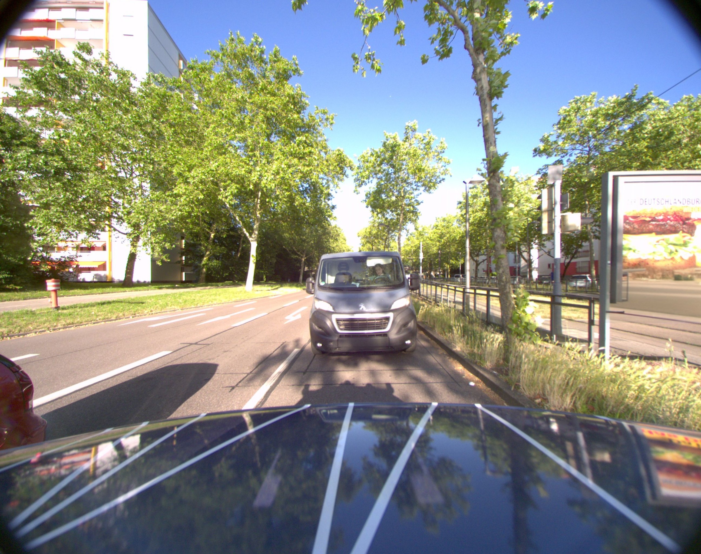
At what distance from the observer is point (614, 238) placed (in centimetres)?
322

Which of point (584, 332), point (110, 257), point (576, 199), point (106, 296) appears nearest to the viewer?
point (584, 332)

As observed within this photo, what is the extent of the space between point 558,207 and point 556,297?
6.57 ft

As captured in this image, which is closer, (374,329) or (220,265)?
(374,329)

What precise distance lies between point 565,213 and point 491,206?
2596 mm

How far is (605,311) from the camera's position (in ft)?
10.7

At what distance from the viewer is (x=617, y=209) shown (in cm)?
320

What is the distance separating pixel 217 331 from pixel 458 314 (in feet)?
28.0

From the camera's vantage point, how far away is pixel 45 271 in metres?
14.7

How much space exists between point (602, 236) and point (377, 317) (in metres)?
3.31

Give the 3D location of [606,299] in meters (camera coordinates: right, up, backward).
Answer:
(3.35, -0.26, -3.24)

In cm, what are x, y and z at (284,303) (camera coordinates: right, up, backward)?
(-463, -162, -1686)

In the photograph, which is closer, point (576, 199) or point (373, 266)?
point (373, 266)

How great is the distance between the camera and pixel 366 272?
6.31m

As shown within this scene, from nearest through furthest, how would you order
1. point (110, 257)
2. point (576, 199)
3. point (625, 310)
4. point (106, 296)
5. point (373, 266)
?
point (625, 310), point (373, 266), point (106, 296), point (576, 199), point (110, 257)

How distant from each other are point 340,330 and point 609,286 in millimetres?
3807

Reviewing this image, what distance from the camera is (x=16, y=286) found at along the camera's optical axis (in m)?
13.9

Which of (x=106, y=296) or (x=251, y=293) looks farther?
(x=251, y=293)

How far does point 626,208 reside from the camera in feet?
10.1

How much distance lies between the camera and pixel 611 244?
10.5 feet

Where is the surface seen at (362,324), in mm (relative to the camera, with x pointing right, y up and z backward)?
(181, -745, -4089)

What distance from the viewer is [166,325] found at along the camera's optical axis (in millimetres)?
9428

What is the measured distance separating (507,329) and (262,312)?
11335 mm
